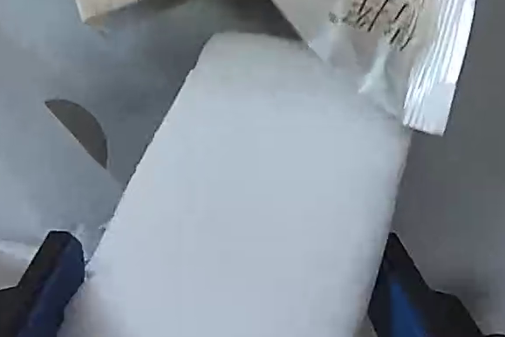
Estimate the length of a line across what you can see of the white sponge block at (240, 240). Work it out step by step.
Physical span ≈ 5.3 cm
Edges: (122, 196), (371, 290)
Span in the image = √((371 - 122)² + (290 - 196)²) = 266 px
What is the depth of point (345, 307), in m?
0.092
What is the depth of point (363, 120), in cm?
11.7
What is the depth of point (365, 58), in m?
0.116
